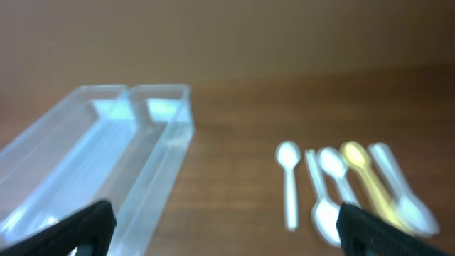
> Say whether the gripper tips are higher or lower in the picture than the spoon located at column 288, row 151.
lower
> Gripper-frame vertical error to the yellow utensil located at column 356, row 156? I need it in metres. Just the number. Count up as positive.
-0.134
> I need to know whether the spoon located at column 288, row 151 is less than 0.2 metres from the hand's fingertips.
no
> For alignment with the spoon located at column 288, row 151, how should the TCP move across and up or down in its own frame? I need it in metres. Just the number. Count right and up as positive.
(0.113, -0.145)
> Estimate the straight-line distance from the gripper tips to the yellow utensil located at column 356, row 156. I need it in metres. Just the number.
0.365
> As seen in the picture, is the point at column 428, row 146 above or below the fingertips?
above
